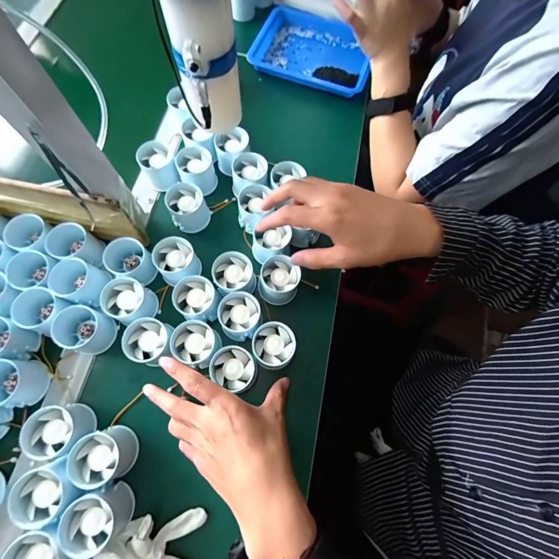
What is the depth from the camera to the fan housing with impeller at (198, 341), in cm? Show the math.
Opposite edges: (174, 329), (213, 355)
Physical size across the view ≈ 5.7 cm
Apparent size = √((213 − 174)² + (355 − 329)²) = 47 px
Focal length ≈ 310 px
Distance from the camera = focal length × physical size / apparent size = 310 × 5.7 / 47 = 37.6 cm
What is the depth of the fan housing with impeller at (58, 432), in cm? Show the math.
Opposite edges: (24, 455), (86, 404)
Physical size across the view ≈ 9.0 cm
Apparent size = √((86 − 24)² + (455 − 404)²) = 80 px
Distance from the camera = focal length × physical size / apparent size = 310 × 9.0 / 80 = 34.9 cm
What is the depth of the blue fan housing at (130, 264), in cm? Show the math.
Opposite edges: (103, 253), (157, 272)
Physical size across the view ≈ 7.7 cm
Apparent size = √((157 − 103)² + (272 − 253)²) = 57 px
Distance from the camera = focal length × physical size / apparent size = 310 × 7.7 / 57 = 41.9 cm
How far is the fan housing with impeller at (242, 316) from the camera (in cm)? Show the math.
Opposite edges: (240, 291), (240, 342)
Physical size across the view ≈ 6.5 cm
Apparent size = 342 − 291 = 51 px
Distance from the camera = focal length × physical size / apparent size = 310 × 6.5 / 51 = 39.5 cm
